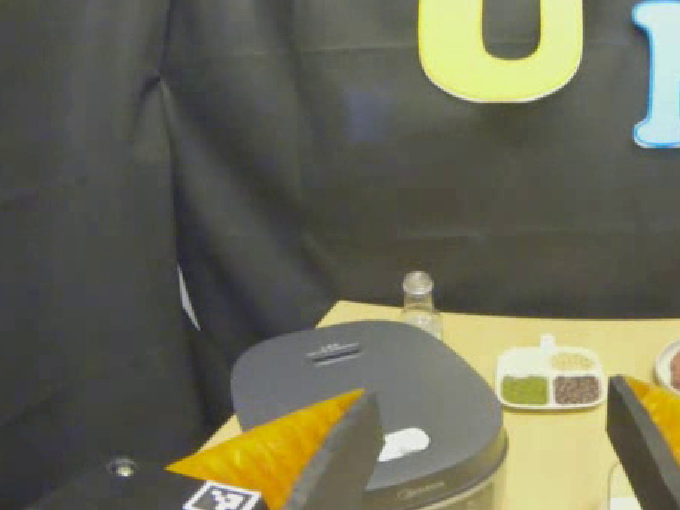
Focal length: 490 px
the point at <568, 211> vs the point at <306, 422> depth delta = 657 mm
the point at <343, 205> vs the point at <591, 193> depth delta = 165 mm
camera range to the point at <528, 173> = 798 mm
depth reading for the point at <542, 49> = 701 mm
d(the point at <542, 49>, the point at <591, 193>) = 317 mm
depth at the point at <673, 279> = 790 mm
